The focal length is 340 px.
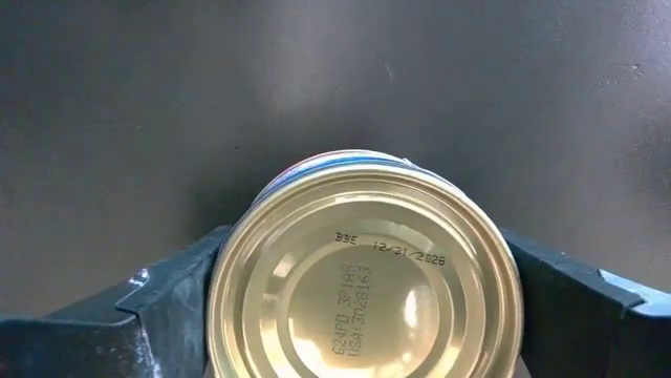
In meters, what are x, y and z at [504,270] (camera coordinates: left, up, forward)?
(-0.039, -0.019, 0.078)

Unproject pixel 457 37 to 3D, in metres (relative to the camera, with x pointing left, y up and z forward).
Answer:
(-0.039, 0.048, 0.107)

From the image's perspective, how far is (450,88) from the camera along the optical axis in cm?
10.8

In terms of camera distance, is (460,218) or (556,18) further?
(556,18)

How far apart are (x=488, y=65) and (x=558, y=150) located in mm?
37

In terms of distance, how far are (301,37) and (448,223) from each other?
0.237 ft

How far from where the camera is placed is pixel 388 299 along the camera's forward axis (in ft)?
0.265

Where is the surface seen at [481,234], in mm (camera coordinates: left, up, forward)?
(-34, -10, 78)

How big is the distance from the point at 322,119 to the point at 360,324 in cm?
6.2

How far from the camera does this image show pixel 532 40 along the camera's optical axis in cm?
10.8

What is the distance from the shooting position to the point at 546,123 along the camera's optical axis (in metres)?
0.111

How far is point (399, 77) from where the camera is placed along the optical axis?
108 millimetres

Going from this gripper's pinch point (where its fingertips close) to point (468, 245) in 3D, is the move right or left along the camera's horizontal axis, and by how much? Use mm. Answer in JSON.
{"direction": "right", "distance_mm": 20}

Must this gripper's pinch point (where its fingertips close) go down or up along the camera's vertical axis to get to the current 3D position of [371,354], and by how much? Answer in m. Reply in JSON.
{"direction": "down", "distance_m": 0.022}

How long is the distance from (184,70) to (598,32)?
0.441ft

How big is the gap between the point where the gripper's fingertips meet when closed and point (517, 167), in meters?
0.056

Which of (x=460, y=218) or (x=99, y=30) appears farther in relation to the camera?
(x=99, y=30)

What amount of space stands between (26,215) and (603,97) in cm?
19.8

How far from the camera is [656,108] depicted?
0.368 feet

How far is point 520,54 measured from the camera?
4.27 inches

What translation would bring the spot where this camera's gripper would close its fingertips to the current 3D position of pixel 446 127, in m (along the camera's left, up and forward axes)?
(-0.026, 0.039, 0.001)

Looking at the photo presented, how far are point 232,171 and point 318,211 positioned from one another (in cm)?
4.8

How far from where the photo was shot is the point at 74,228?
11.5 cm

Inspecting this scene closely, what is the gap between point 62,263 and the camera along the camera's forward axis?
11.5 centimetres
